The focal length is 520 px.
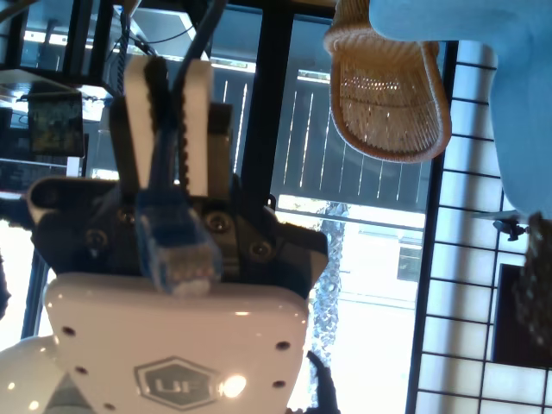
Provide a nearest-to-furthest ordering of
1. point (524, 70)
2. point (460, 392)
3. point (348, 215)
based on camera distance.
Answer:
point (524, 70) < point (460, 392) < point (348, 215)

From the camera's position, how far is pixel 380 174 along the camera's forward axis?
2.83 meters

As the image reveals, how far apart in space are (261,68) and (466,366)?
5.277 feet

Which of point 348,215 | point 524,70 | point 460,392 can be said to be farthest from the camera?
point 348,215

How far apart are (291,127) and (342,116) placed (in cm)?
61.0

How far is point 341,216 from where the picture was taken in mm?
2865

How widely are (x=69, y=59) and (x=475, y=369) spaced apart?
205.9 cm

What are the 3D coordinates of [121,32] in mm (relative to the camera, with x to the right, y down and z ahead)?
(-517, -601, 1789)

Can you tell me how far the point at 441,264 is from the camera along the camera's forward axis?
2348 millimetres

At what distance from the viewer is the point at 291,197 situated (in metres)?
2.92

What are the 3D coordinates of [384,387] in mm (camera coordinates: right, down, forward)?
(555, 892, 2661)

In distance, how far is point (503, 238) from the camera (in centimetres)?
228.2

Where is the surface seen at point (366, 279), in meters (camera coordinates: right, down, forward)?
(0.493, 0.368, 2.784)

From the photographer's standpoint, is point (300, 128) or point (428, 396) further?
point (300, 128)

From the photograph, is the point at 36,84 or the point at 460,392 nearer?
the point at 36,84

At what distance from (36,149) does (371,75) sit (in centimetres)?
137.5

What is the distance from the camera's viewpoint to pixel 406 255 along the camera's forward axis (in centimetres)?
270.2

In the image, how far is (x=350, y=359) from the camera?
2.74 meters

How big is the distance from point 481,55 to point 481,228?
79.5cm

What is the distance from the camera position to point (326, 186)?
9.478ft

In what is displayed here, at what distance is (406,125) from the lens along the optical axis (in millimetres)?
2277

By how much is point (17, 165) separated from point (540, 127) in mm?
1801

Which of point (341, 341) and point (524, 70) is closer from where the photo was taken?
point (524, 70)
